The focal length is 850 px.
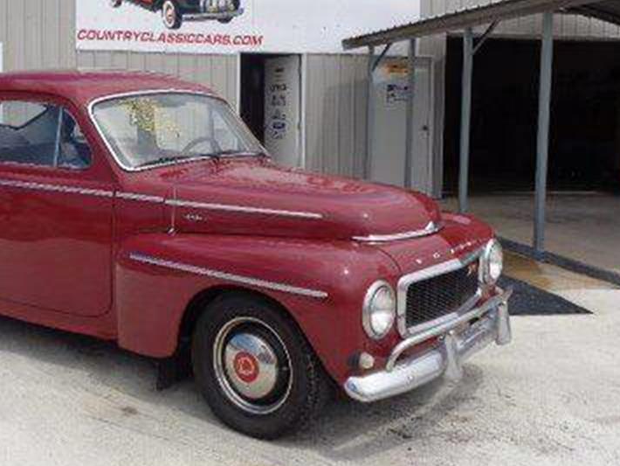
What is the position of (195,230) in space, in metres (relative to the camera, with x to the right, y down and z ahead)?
(-0.57, -0.01, 4.21)

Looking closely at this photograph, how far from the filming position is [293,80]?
42.9ft

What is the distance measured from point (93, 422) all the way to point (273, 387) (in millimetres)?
934

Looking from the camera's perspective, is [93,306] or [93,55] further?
[93,55]

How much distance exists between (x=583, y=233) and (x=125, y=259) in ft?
25.4

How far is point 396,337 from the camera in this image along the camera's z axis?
3.84 metres

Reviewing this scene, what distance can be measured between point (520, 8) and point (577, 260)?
2.65 metres

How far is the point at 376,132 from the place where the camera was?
43.9ft

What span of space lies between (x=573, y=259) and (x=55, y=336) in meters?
5.49

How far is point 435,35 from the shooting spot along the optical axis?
12.4 m

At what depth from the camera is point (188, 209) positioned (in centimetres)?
423

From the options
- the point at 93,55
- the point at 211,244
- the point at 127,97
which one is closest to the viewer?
the point at 211,244

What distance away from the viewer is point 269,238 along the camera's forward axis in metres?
4.03

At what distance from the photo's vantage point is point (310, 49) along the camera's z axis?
13.0 meters

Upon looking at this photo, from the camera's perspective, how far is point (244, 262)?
3.88 m

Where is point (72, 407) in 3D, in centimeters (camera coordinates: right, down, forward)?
(-121, 89, 432)

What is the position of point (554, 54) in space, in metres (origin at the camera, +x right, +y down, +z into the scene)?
(5.46, -4.00, 19.56)

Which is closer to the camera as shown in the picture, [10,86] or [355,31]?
[10,86]

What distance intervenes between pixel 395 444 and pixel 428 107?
33.1ft

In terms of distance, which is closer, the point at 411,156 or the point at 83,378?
the point at 83,378

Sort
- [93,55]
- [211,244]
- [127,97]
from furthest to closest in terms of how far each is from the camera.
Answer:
1. [93,55]
2. [127,97]
3. [211,244]

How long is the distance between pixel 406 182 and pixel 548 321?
6880 millimetres

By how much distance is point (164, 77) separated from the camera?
17.3 feet
